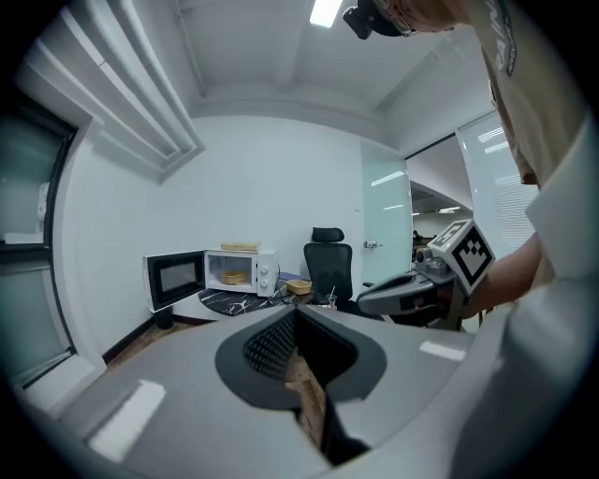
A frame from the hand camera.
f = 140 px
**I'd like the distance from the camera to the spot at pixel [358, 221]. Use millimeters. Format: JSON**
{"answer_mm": 1617}

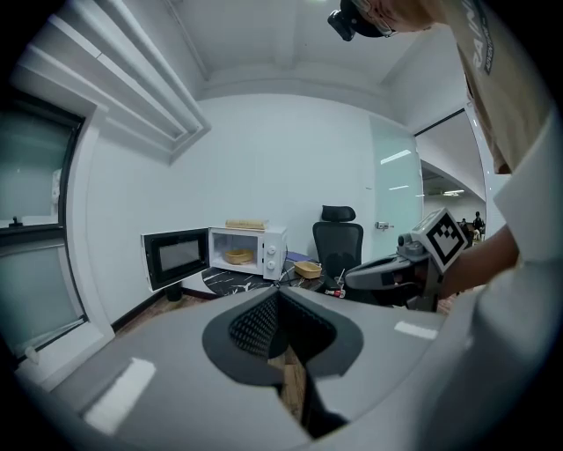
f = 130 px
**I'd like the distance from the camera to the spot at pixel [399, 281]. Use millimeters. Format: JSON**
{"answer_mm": 140}

